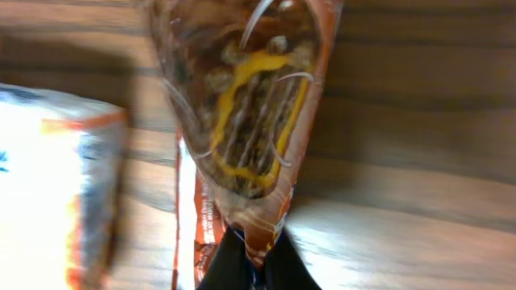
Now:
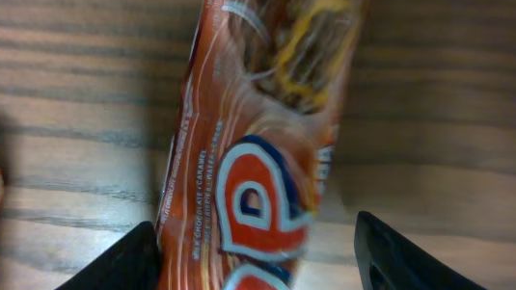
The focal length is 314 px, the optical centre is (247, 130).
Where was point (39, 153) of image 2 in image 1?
[157, 95]
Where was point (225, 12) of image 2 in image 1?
moved
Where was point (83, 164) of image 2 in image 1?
hidden
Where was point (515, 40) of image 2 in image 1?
out of view
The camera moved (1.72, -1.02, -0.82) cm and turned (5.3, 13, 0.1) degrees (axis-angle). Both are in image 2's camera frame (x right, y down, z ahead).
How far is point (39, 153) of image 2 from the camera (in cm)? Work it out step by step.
In image 1: (157, 95)
Lens distortion: small
Corrected for the turn = (157, 95) rotated by (-5.3, -13, -0.1) degrees = (74, 123)
Disparity in x = 74 − 39 = 35 px
Pixels from centre = 74 − 247 = -173 px
Depth = (focal length × move right − pixels from centre × move ahead) ÷ disparity = (314 × 1.72 − (-173) × (-0.82)) ÷ 35 = (540.08 − 141.86) ÷ 35 = 398.22 ÷ 35 = 11.4 cm
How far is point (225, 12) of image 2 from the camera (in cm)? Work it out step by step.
In image 1: it moved, so can't triangulate
Estimated depth ≈ 8.5 cm
